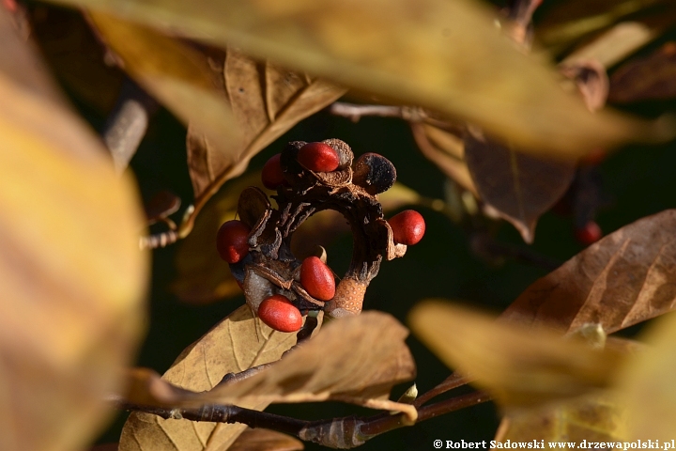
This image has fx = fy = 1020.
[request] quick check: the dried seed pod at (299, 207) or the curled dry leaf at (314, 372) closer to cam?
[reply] curled dry leaf
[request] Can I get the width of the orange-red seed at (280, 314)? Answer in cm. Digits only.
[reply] 0.7
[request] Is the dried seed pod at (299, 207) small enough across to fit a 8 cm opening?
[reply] yes
